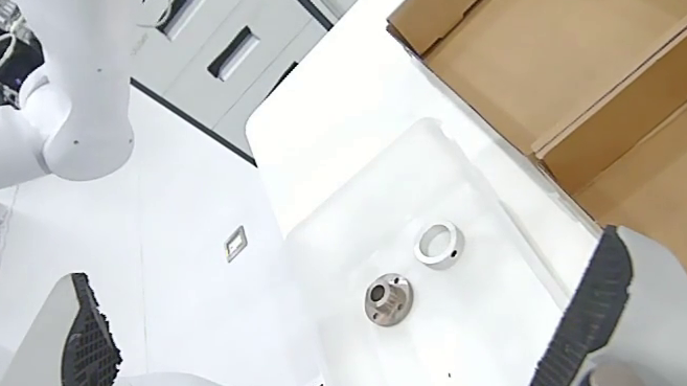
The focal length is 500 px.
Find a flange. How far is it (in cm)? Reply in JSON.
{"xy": [385, 299], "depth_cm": 50.3}
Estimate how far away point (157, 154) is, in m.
3.429
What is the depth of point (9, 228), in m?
5.202
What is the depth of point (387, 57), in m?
0.704
